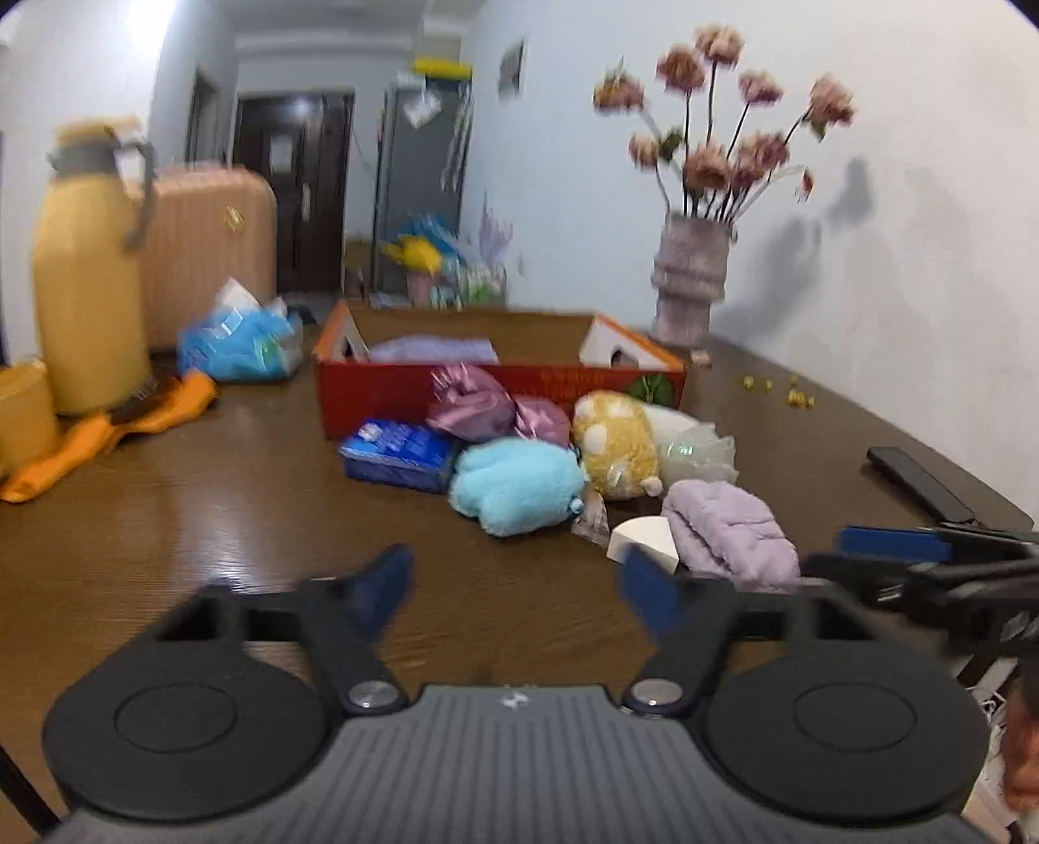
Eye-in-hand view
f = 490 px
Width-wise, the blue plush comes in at 8.9 centimeters.
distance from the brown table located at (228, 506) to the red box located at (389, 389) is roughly 15.3 centimeters
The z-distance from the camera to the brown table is 28.2 centimeters.
